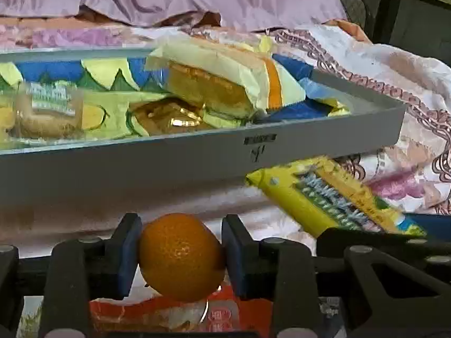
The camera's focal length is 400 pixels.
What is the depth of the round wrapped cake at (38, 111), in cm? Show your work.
Real size ≈ 4.8 cm
Opposite edges: (13, 109), (83, 115)
Apparent size = sqrt((83 - 13)^2 + (115 - 109)^2) = 70 px
Depth = focal length * real size / apparent size = 400 * 4.8 / 70 = 27.4 cm
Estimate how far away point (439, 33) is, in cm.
166.2
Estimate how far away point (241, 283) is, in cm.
10.1
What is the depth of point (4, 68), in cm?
39.3
